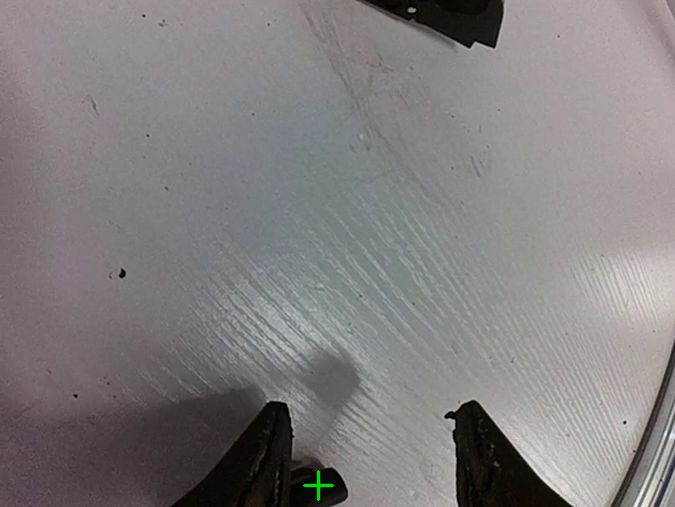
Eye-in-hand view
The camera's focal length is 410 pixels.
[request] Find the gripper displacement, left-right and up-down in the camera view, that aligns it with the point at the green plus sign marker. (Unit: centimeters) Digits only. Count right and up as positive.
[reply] (-1.6, -2.2)
